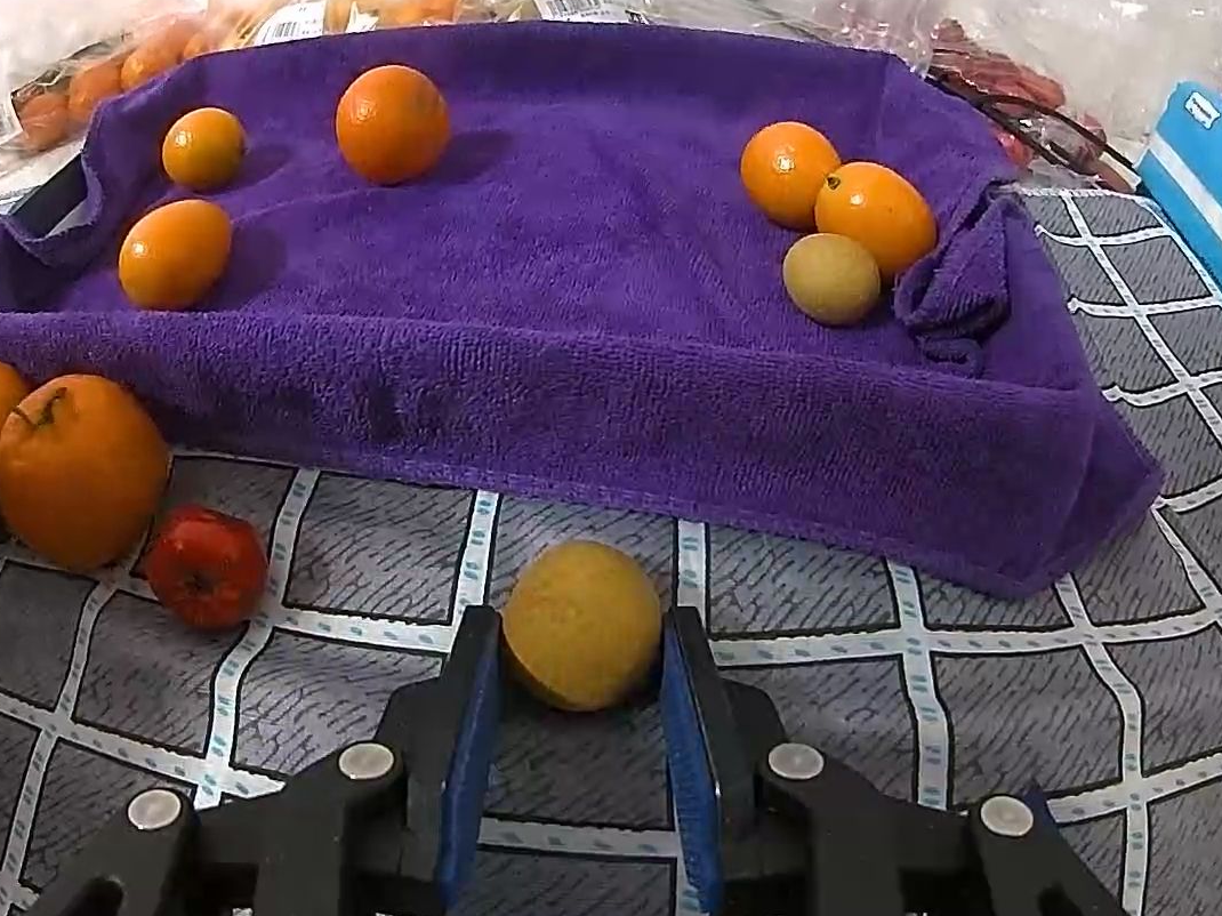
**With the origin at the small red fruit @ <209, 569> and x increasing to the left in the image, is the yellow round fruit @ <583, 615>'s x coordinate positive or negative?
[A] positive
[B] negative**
B

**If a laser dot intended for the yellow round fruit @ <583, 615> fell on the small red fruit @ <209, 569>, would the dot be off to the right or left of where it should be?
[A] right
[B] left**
B

